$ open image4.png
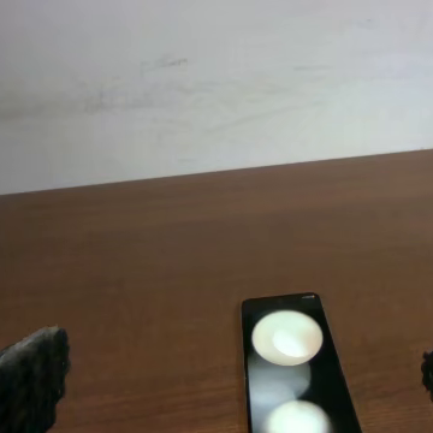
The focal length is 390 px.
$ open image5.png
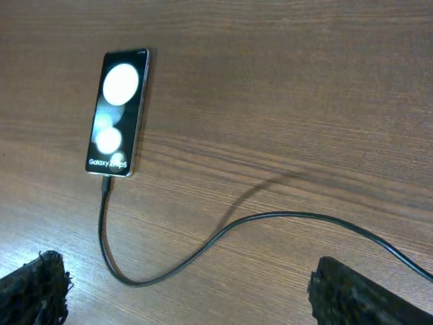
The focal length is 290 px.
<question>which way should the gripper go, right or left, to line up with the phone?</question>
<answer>left</answer>
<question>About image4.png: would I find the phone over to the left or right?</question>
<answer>right</answer>
